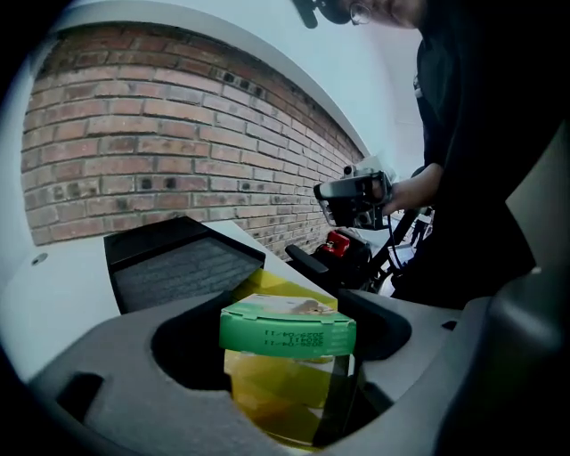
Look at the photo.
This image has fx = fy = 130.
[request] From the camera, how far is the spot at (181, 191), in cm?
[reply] The spot at (181, 191) sits about 38.6 cm away.
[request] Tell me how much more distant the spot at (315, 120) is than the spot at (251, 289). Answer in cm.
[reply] The gap is 45.8 cm.
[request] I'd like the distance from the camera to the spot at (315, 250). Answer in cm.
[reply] The depth is 130.0 cm.
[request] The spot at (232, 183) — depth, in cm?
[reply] About 51.1 cm from the camera.
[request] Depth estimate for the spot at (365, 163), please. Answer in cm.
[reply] That's 23.1 cm.
